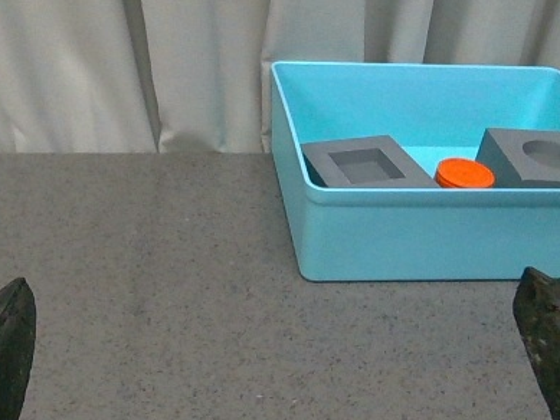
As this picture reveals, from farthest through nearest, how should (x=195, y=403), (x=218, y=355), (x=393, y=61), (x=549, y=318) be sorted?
(x=393, y=61)
(x=218, y=355)
(x=195, y=403)
(x=549, y=318)

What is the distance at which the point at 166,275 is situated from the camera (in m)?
0.484

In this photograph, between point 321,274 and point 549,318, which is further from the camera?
point 321,274

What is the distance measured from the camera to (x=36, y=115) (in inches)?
23.55

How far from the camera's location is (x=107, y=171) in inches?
23.75

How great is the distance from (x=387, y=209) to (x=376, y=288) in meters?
0.085

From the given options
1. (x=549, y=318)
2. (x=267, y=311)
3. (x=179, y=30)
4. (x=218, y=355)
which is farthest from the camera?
(x=179, y=30)

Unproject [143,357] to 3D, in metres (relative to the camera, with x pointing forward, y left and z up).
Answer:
(0.412, 0.099, -0.107)

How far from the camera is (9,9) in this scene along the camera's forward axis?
1.731 feet

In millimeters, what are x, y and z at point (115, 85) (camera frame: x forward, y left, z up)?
(580, 171, 130)

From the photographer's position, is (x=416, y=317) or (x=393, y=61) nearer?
(x=416, y=317)

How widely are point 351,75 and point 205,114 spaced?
16.4 cm

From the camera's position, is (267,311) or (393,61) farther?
(393,61)

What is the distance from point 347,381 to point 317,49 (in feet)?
1.144

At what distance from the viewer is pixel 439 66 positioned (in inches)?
25.02

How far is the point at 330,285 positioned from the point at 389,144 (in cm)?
13.8

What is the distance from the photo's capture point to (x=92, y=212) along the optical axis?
1.788ft

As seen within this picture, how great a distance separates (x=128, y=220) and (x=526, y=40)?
0.474 m

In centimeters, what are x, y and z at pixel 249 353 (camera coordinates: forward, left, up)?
(42.7, 2.3, -10.5)

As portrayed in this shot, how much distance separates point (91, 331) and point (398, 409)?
8.91 inches

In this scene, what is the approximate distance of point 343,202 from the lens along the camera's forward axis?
43.3 cm

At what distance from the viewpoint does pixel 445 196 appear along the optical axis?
17.37 inches

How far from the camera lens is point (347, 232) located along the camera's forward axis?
455 mm
